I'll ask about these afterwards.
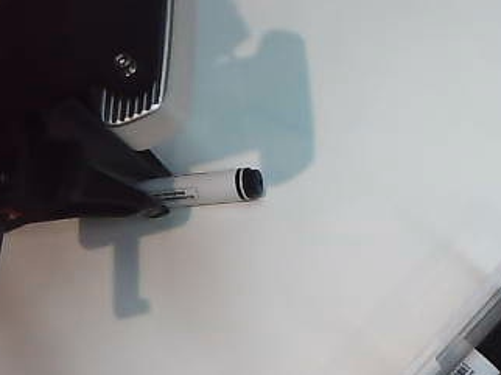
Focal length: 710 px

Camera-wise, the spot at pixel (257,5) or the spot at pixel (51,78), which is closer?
the spot at pixel (51,78)

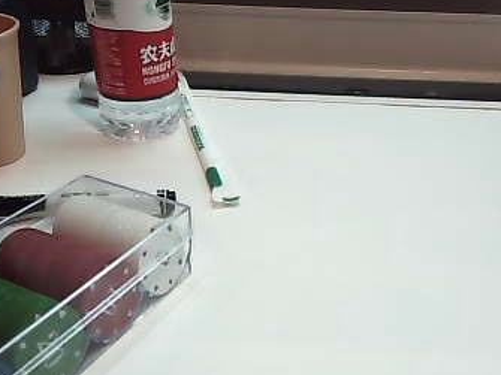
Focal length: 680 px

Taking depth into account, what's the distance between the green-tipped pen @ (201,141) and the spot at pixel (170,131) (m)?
~0.040 meters

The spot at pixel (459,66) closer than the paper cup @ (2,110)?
nope

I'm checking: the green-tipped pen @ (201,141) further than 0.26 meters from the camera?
yep

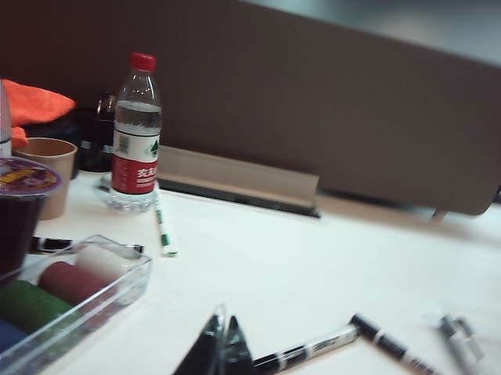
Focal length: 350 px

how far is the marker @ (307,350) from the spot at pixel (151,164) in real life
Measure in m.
~0.329 meters

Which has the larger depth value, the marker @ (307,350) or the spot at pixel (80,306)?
the marker @ (307,350)

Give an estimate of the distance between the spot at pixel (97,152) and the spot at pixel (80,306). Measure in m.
~0.430 meters

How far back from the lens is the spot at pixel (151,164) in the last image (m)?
~0.519 meters

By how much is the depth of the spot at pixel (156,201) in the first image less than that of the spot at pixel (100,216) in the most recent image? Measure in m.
0.159 meters

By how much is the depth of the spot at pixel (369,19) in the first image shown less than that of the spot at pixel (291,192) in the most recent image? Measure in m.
0.392 meters

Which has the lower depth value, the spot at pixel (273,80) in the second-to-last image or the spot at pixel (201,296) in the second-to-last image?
the spot at pixel (201,296) in the second-to-last image

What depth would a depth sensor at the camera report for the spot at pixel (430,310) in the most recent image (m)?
~0.478 meters

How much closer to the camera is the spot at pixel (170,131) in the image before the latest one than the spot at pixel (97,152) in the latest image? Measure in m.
0.114 meters

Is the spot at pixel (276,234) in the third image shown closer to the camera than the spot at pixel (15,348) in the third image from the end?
nope

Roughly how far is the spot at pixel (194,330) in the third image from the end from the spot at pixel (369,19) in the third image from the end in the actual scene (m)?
~0.176 meters

